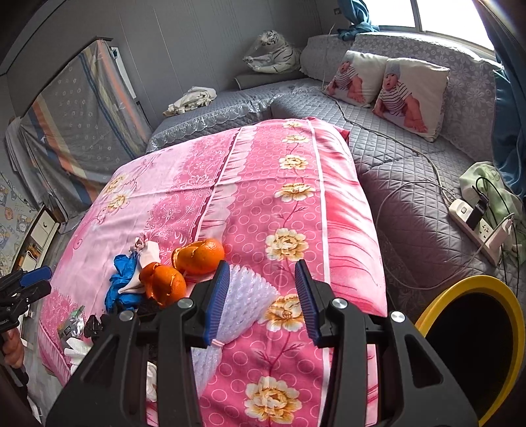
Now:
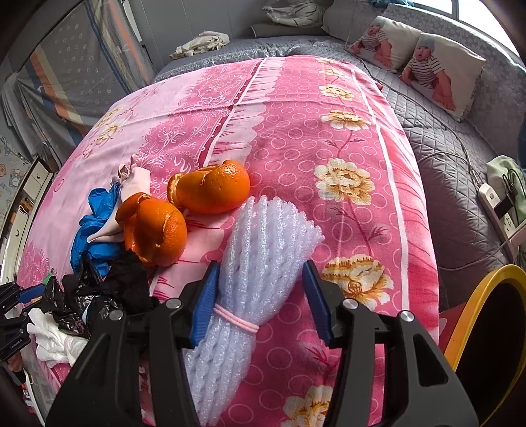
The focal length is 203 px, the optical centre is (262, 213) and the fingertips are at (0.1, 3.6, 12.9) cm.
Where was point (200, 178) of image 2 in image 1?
[191, 252]
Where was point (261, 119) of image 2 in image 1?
[233, 199]
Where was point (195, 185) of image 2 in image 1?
[188, 257]
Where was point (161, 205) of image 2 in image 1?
[169, 270]
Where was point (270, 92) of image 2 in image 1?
[241, 171]
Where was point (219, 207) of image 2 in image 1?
[205, 270]
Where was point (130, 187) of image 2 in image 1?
[146, 256]
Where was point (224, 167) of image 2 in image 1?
[206, 244]
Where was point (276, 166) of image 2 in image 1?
[241, 238]
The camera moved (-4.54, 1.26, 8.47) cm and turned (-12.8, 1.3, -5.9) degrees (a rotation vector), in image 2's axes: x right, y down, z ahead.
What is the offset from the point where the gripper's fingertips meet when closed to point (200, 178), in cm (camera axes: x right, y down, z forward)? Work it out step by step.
In image 1: (191, 252)
Lens distortion: too large to triangulate
Depth by eye ≈ 14.5 cm
Right of the camera ≈ -4.6 cm
Down from the camera ≈ -2.6 cm
Offset = (right, down, depth) - fingertips = (-4.6, -2.6, 14.5) - (0.1, 3.6, 12.9) = (-4.7, -6.2, 1.6) cm
If I closed now, would that point be between the fingertips? no
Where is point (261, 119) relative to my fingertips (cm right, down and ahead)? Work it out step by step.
In image 1: (233, 199)
Lens distortion: small
Without the rotation = (233, 199) rotated by (12.8, -1.3, 5.9) degrees = (231, 149)
Disparity in x = 231 - 261 = -30 px
Pixels from centre = 231 - 262 = -31 px
Depth = (focal length * move right - pixels from centre * move ahead) / disparity = (203 * (-4.54) - (-31) * 8.47) / (-30) = (-921.62 - (-262.57)) / (-30) = -659.05 / (-30) = 22.0 cm
Right of the camera ≈ -0.2 cm
Down from the camera ≈ -11.1 cm
Offset = (right, down, depth) - fingertips = (-0.2, -11.1, 22.0) - (0.1, 3.6, 12.9) = (-0.3, -14.7, 9.1) cm
If I closed now, would that point be between the fingertips? no
